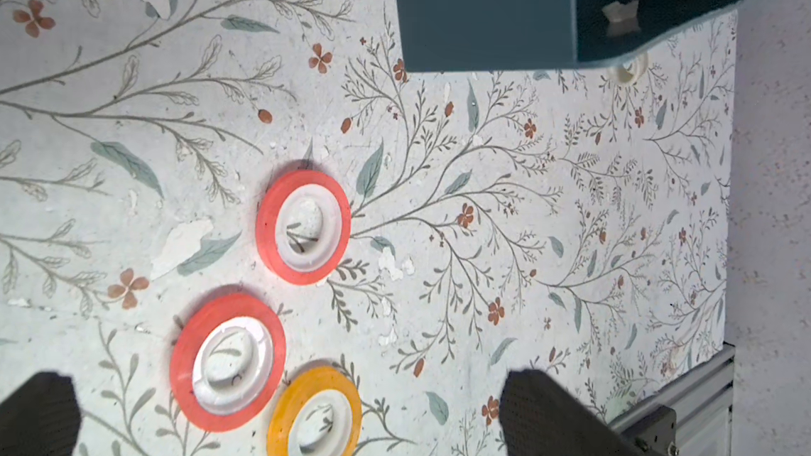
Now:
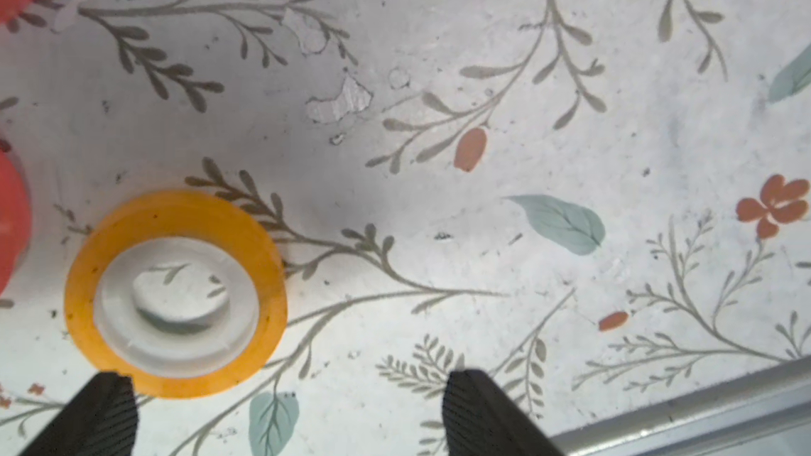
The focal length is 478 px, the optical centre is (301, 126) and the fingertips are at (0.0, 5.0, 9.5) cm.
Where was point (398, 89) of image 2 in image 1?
[404, 337]
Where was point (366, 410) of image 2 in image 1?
out of view
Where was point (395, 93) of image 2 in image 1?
[403, 338]
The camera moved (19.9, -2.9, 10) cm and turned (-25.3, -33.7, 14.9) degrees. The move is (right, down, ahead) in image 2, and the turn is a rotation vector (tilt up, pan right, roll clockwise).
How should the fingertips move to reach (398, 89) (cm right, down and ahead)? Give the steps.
Same point in image 1: (404, 337)
Lens distortion: small
Without the rotation = (404, 337) rotated by (25.3, 33.7, -14.9) degrees = (808, 58)
Parallax in x = 808 - 398 = 410 px
Pixels from centre = 808 - 301 = 507 px
Depth = (focal length * move right - pixels from centre * move ahead) / parallax = (478 * 19.9 - 507 * 10) / 410 = (9512.2 - 5070) / 410 = 4442.2 / 410 = 10.8 cm
Right of the camera = (x - centre x) * depth / focal length = (398 - 301) * 10.8 / 478 = 2.2 cm
Down from the camera = (y - centre y) * depth / focal length = (89 - 126) * 10.8 / 478 = -0.8 cm
From the fingertips = (right, down, depth) - fingertips = (2.2, -0.8, 10.8) - (0.0, 5.0, 9.5) = (2.2, -5.8, 1.3) cm
Between the fingers? no
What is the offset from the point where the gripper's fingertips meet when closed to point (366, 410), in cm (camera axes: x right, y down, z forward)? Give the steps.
Same point in image 1: out of view, so can't triangulate
Estimated depth: about 13.9 cm
Right of the camera: about 1.9 cm
Down from the camera: about 7.8 cm
From the fingertips = (right, down, depth) - fingertips = (1.9, 7.8, 13.9) - (0.0, 5.0, 9.5) = (1.9, 2.8, 4.4) cm
Between the fingers? no
